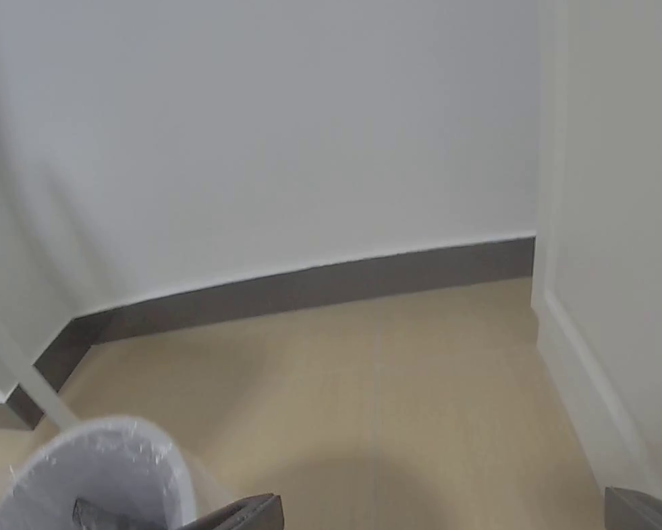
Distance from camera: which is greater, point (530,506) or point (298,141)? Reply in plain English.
Point (298,141).
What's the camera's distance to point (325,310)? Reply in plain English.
About 0.729 meters from the camera.
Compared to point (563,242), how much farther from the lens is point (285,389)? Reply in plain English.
0.255 meters more distance.
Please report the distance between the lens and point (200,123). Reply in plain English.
I'd say 0.603 meters.
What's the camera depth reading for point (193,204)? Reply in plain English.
Somewhere near 0.680 meters.
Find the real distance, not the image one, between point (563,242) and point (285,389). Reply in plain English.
Roughly 0.467 meters in a straight line.
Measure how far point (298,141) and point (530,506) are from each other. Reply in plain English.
approx 0.623 meters
